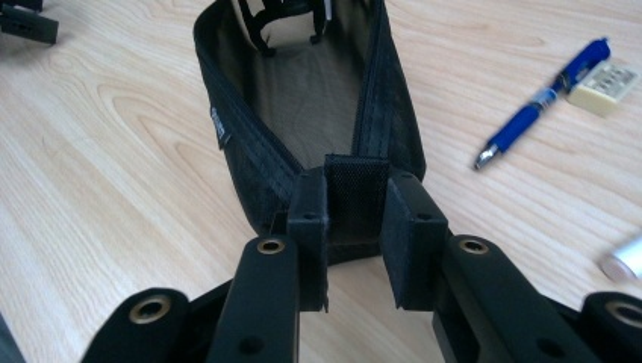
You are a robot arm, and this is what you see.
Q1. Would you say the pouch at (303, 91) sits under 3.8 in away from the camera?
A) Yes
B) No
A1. B

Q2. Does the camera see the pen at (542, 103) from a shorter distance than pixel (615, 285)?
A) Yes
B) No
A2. B

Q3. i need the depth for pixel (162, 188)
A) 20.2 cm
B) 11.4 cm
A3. A

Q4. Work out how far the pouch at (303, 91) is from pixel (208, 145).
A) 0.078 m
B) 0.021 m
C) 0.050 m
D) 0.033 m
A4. A

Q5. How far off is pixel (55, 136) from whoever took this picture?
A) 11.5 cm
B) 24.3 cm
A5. B

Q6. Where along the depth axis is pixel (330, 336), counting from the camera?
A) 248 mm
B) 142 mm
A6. B

